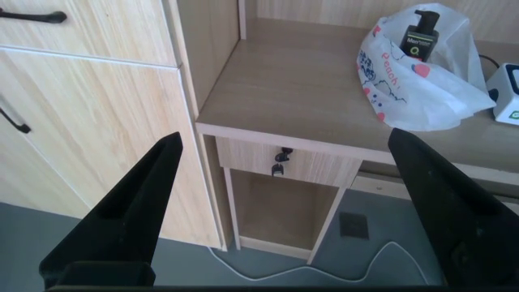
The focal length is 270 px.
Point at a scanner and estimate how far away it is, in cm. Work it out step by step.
Pixel: (506, 85)
Opposite edges: (502, 63), (502, 122)
Span in pixels = 122 - 63 = 59 px
Actual span ~ 11.2 cm
Depth = focal length * actual span / span in pixels = 270 * 11.2 / 59 = 51.3 cm
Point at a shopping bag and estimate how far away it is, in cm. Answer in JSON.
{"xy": [422, 89], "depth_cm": 43.3}
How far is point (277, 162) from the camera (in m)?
0.523
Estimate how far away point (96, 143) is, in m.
0.575
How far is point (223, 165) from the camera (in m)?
0.570
